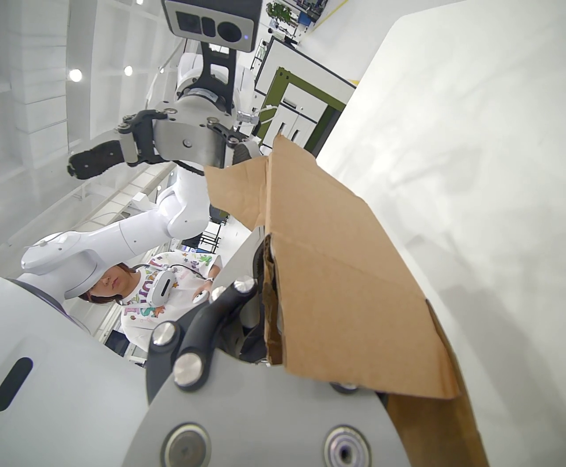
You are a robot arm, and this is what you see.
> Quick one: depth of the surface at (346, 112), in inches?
17.9
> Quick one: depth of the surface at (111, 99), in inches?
152.7
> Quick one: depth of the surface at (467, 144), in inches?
7.6
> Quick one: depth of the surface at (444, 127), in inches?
8.7
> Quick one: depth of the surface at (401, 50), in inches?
12.9
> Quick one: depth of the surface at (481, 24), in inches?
7.8
